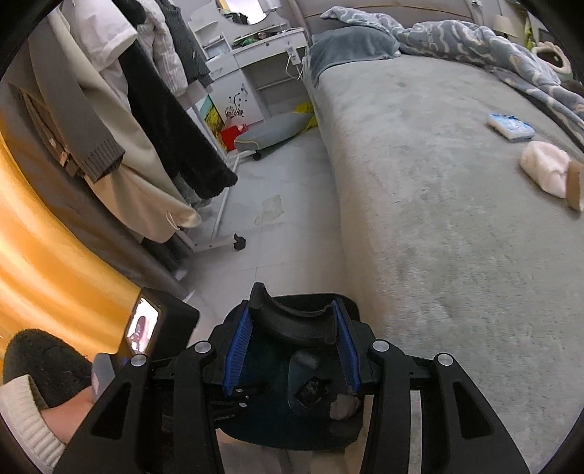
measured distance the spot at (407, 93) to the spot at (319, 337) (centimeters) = 43.1
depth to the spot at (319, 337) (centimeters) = 11.0
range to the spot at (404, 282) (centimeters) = 14.3
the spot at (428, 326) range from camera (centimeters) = 11.3
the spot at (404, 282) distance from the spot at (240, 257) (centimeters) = 71.3
